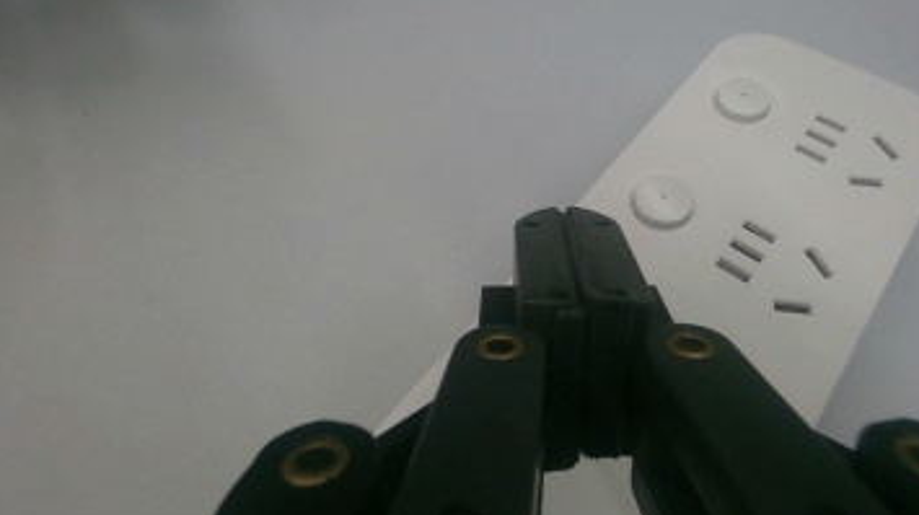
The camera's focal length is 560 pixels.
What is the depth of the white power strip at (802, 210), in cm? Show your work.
True size ≈ 6.8 cm
Opposite edges: (667, 104), (889, 278)
Apparent size = √((889 - 667)² + (278 - 104)²) = 282 px
Distance = focal length · true size / apparent size = 560 · 6.8 / 282 = 13.5 cm
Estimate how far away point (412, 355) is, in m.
0.15
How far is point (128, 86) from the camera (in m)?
0.22
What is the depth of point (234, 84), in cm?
21.7
